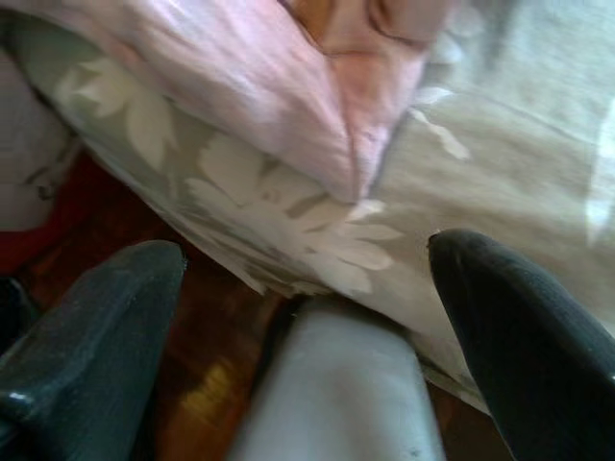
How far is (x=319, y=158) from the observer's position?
146 mm

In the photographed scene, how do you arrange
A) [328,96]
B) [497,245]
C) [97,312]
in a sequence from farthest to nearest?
[328,96] > [497,245] > [97,312]

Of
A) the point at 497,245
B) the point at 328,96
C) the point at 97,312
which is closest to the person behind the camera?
the point at 97,312

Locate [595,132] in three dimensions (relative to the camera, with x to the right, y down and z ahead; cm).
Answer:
(10.4, -3.4, 13.2)

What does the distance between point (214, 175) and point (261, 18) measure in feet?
0.296

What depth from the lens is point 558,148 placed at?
0.134 metres

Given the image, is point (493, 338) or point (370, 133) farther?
point (370, 133)

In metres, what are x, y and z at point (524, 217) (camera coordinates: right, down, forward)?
(0.081, -0.004, 0.137)

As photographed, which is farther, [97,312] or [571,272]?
[571,272]

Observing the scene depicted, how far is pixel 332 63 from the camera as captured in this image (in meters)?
0.129

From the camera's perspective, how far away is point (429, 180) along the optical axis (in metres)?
0.149

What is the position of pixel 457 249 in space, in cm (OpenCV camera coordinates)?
(3.7, 0.5, 8.9)

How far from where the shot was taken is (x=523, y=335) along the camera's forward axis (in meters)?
0.067

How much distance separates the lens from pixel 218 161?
18.9cm

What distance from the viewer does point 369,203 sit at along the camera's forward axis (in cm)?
16.1

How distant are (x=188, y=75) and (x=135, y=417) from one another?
0.106 meters

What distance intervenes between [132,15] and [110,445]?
0.121m

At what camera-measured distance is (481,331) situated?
0.080 meters

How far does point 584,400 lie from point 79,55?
0.806 feet

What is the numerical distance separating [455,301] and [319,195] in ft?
0.295

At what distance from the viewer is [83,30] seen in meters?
0.182

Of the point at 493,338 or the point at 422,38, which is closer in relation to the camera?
the point at 493,338
